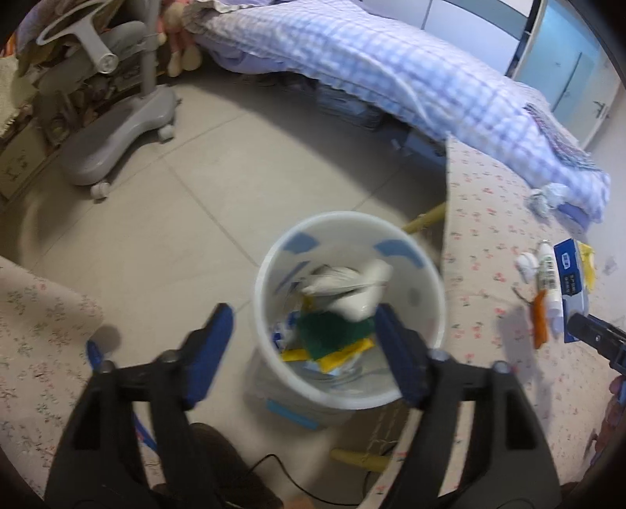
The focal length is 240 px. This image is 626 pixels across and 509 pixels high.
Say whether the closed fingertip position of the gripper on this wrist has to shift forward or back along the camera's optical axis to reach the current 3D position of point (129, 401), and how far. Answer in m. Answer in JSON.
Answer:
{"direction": "back", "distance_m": 0.075}

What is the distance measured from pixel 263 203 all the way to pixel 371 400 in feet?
1.763

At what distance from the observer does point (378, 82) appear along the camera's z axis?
0.465 meters

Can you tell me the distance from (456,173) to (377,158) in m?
0.497

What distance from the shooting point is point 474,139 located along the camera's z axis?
0.382 m

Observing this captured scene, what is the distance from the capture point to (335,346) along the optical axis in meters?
0.263

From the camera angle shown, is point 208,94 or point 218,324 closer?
point 218,324

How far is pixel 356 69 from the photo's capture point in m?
0.483

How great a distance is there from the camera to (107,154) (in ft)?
1.777

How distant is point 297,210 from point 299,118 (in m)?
0.449

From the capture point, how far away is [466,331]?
184 millimetres

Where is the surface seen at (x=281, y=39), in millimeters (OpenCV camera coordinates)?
(-72, -658, 555)

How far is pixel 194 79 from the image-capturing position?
39.26 inches

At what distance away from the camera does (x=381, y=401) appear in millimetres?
156

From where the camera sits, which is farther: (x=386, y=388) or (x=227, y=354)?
(x=227, y=354)

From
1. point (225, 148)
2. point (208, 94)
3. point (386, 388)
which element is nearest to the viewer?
point (386, 388)

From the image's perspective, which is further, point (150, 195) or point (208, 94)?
point (208, 94)

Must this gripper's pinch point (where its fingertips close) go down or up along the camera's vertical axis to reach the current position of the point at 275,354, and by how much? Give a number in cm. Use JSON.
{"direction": "down", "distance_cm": 4.5}

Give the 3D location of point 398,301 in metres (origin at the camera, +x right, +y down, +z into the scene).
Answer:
(0.118, 0.069, 0.278)

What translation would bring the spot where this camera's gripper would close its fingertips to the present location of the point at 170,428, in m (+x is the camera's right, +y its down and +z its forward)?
(-0.034, 0.013, -0.089)

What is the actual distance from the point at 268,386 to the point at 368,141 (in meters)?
0.819

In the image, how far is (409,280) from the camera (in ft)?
0.822

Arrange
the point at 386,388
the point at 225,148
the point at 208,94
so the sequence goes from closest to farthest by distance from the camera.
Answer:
1. the point at 386,388
2. the point at 225,148
3. the point at 208,94

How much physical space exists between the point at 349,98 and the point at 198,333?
915 millimetres

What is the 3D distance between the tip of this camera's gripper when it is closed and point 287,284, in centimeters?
18.5

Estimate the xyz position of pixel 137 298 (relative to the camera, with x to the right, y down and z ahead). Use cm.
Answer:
(-38.5, 12.0, 45.4)

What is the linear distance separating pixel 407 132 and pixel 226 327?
102.4 centimetres
